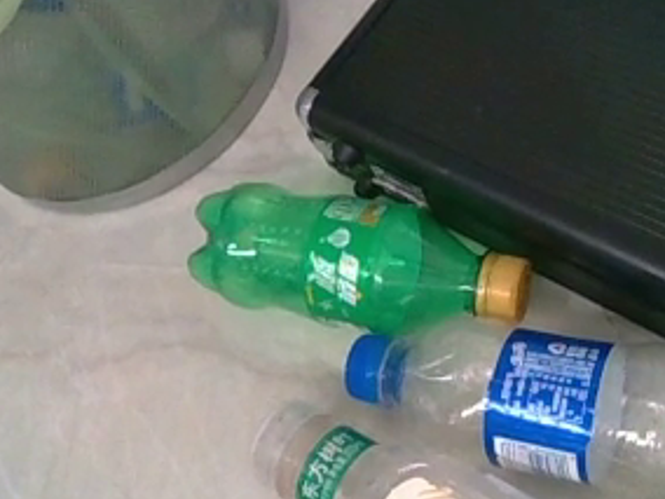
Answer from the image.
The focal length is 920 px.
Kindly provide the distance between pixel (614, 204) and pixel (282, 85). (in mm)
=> 241 mm.
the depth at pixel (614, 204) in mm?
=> 365 mm.
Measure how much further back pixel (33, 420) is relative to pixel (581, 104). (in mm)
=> 102 mm.
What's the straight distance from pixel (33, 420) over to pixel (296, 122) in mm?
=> 213 mm.
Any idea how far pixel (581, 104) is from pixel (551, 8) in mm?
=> 58 mm.
